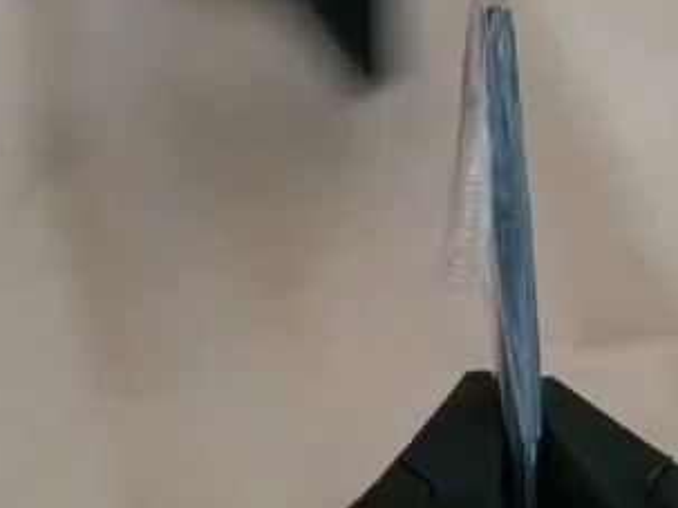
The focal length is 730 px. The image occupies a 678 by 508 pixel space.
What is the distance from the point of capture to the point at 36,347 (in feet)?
0.67

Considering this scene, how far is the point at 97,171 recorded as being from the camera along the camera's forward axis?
0.767 ft

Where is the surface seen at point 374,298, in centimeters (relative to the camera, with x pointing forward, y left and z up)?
(22.6, -1.2, -1.4)

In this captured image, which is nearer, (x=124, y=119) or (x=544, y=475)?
(x=544, y=475)

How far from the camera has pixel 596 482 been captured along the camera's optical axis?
67 millimetres

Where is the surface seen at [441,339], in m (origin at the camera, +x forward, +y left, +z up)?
(0.223, -0.032, -0.026)

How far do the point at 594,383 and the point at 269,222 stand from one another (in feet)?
0.38

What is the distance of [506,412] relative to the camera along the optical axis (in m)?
0.09

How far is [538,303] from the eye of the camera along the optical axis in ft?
0.77

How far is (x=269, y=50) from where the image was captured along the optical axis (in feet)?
0.89

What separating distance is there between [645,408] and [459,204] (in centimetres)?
9.1

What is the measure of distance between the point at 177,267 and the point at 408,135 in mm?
94

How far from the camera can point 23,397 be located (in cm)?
19.7

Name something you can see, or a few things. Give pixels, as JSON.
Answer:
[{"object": "sachet", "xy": [502, 368]}]

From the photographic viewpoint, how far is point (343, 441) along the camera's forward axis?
0.665ft

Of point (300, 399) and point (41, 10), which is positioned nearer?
point (300, 399)

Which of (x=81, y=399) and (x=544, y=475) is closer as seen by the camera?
(x=544, y=475)

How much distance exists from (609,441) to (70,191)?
191mm
